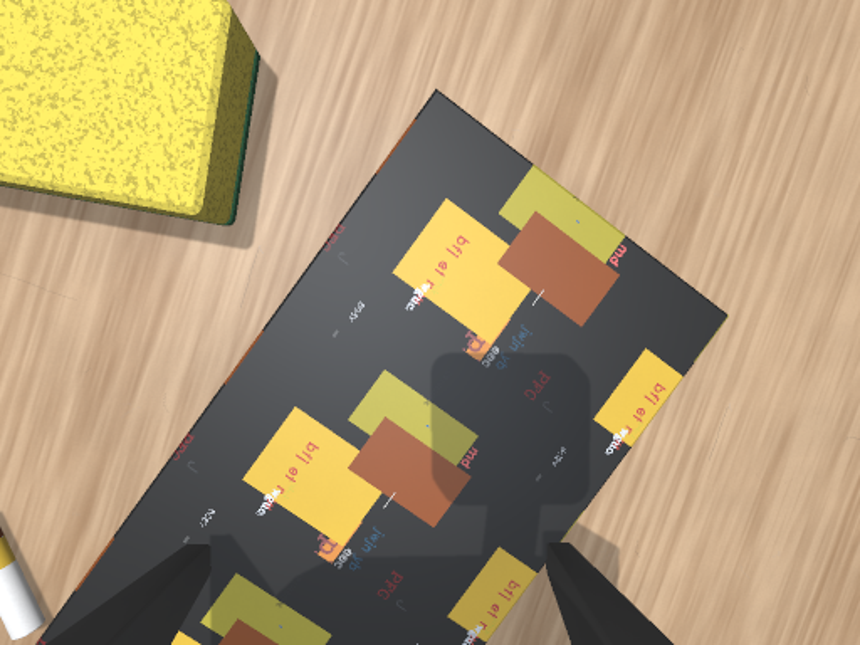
[INFO] range to the sponge at [128, 103] from gripper tips: 14.3 centimetres.
[INFO] range to the battery at [15, 595] from gripper tips: 14.4 centimetres.
[INFO] range to the box at [417, 410] from gripper tips: 3.9 centimetres.
[INFO] range to the spot at pixel [214, 267] from gripper tips: 11.6 centimetres.
[INFO] range to the spot at pixel [440, 375] from gripper tips: 5.0 centimetres.
[INFO] range to the spot at pixel [707, 180] from gripper tips: 17.5 centimetres.
